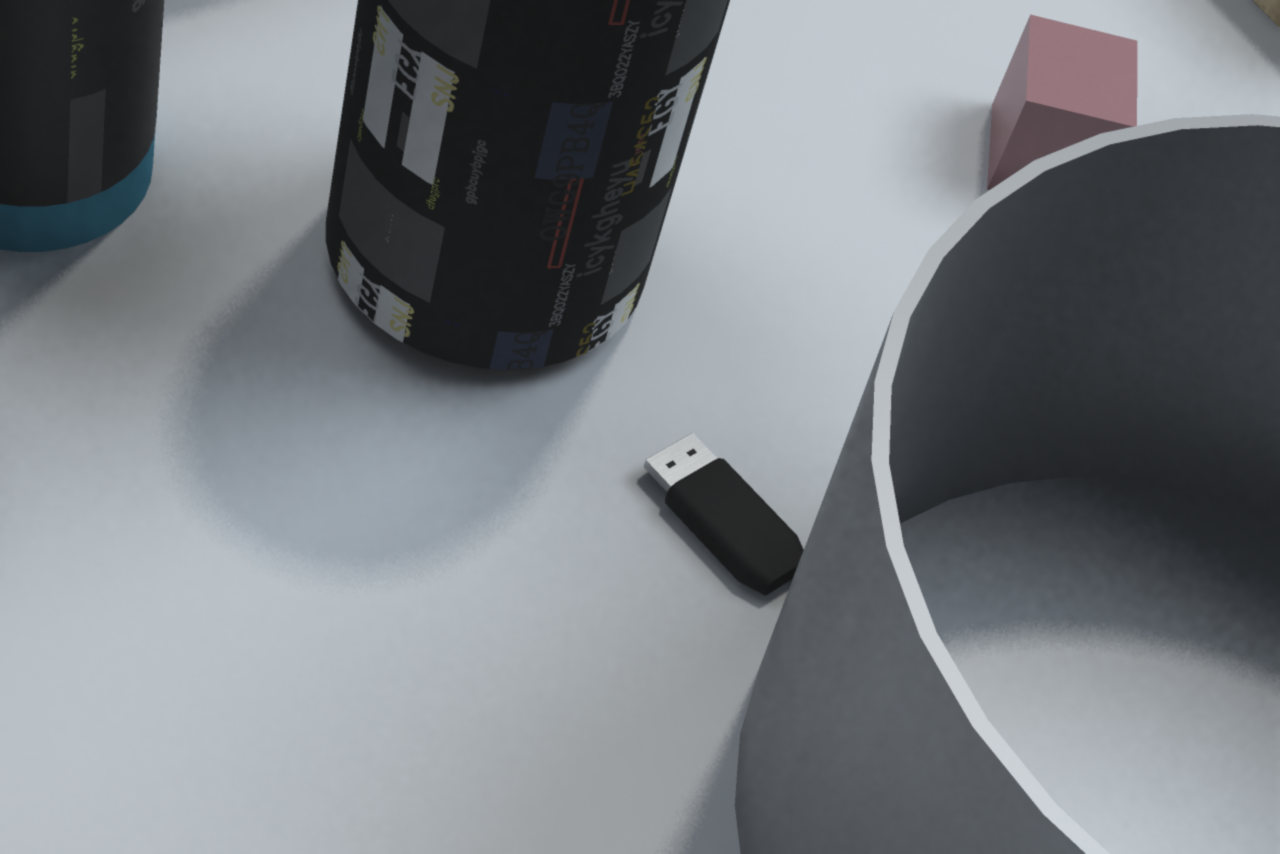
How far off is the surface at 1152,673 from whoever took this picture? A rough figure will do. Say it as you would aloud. Fifty-four centimetres
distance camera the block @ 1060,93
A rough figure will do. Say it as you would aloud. Sixty-one centimetres
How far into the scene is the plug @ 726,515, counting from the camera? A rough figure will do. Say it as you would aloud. Fifty-four centimetres
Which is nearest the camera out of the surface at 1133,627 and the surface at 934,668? The surface at 934,668
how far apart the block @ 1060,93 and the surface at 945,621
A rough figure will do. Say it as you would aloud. Fifteen centimetres
